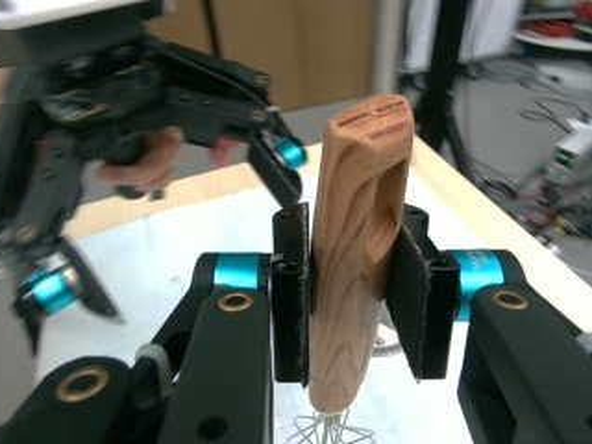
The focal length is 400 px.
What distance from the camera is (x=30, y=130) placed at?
6.99 inches

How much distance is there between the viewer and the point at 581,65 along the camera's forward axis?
228.2 cm

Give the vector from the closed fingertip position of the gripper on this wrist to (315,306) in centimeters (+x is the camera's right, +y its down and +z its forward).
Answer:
(-0.7, 1.4, -1.6)

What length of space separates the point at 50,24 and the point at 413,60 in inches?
79.08

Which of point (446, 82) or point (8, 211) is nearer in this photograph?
point (8, 211)

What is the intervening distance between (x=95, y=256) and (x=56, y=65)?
39.7 centimetres

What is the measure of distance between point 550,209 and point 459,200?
1.069m

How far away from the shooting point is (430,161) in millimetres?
628

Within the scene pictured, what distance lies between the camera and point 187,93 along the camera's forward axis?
189 mm

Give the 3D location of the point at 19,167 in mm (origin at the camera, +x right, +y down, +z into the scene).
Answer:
(-118, -23, 173)

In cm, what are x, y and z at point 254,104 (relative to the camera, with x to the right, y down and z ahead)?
(-2.0, -5.8, 19.9)

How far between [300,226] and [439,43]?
138.3 centimetres

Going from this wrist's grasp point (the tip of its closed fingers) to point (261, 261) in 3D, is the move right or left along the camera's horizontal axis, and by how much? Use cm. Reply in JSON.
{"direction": "left", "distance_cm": 1.9}

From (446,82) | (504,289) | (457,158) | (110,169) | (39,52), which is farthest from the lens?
(457,158)

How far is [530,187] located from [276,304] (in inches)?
65.92

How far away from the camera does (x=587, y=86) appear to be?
6.873 ft

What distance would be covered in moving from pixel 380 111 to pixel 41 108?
166 mm

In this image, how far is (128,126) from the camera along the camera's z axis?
189mm

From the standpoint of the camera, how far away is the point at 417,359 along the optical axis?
0.082m

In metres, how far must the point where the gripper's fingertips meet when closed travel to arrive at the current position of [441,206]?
0.467

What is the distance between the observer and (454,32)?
123.7 cm

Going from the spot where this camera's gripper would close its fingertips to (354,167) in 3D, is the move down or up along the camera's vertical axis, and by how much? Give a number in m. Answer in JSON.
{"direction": "up", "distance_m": 0.017}

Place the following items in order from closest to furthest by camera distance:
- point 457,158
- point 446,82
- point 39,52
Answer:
point 39,52 → point 446,82 → point 457,158

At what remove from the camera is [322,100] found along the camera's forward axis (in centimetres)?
217.0

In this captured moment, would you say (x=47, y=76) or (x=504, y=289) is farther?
(x=47, y=76)

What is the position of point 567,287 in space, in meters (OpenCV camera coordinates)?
(0.302, 0.073, 0.438)

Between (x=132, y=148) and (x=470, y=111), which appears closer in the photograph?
(x=132, y=148)
